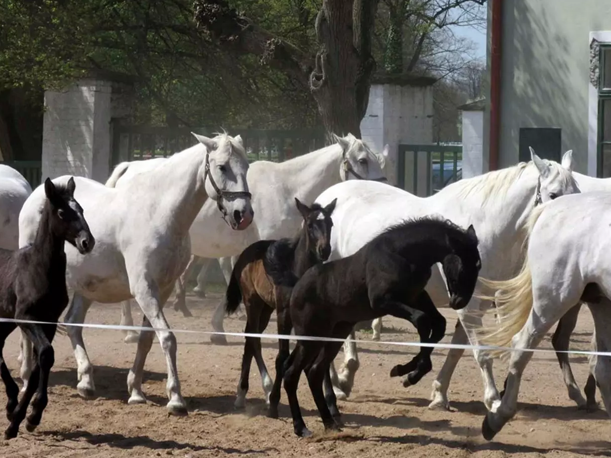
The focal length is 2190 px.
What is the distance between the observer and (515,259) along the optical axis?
15207mm

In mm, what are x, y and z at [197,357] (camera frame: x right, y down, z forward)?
(-981, 1163, 19811)

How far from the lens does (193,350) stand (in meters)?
20.5

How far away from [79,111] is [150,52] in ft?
27.2

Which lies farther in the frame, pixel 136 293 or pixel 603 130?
pixel 603 130

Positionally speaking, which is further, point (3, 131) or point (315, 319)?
point (3, 131)

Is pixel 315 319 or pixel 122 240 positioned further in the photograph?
pixel 122 240

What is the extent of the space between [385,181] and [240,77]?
1993 centimetres

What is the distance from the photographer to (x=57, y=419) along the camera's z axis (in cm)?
1460

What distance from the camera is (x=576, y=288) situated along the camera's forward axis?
1258 centimetres

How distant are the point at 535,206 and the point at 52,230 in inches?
132

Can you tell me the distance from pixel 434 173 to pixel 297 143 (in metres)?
2.81

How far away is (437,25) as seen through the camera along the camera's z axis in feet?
219

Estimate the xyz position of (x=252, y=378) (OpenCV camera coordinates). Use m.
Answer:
(-0.43, 1.22, 17.88)

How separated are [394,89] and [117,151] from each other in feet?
16.0

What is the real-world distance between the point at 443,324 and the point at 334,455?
99 cm

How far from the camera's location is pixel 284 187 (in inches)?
832

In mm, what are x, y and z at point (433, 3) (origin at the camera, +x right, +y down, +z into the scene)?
(4106, -7230, 70008)

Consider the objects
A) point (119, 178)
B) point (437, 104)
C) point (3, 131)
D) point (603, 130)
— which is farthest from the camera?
point (437, 104)

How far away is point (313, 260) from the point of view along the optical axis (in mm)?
14308

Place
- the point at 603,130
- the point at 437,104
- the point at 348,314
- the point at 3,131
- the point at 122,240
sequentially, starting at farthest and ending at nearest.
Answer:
the point at 437,104 > the point at 3,131 > the point at 603,130 > the point at 122,240 > the point at 348,314

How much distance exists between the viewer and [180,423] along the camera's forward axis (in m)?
14.3

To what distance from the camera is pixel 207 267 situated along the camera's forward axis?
96.2 ft
